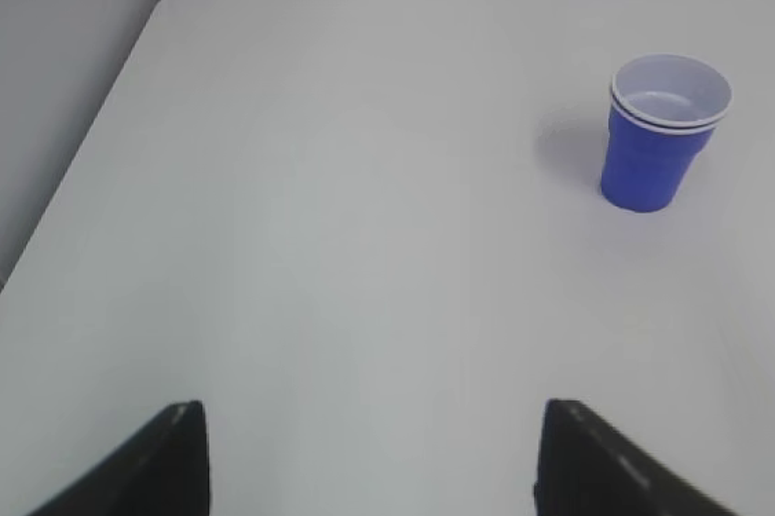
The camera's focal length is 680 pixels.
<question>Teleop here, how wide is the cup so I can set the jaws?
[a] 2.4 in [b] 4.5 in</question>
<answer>[a] 2.4 in</answer>
